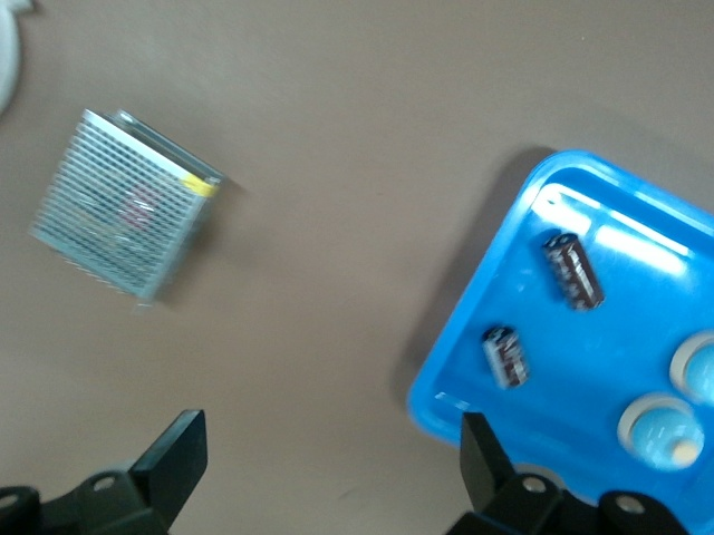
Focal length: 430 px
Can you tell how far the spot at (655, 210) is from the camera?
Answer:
About 33.4 cm.
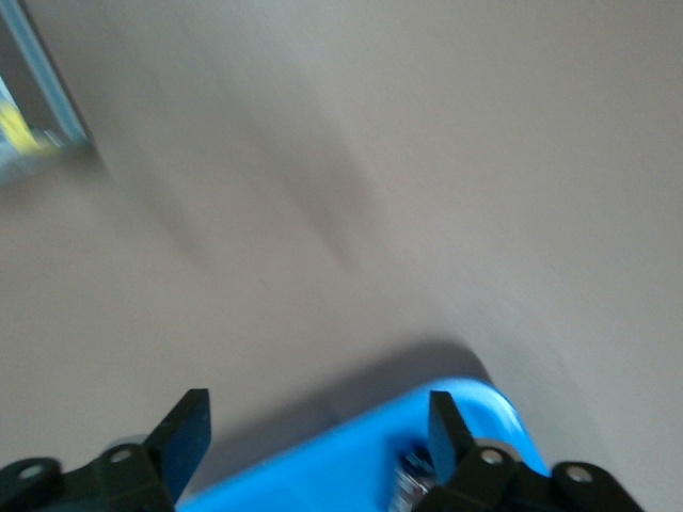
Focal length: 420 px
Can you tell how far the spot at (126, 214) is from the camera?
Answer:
About 24.5 cm.
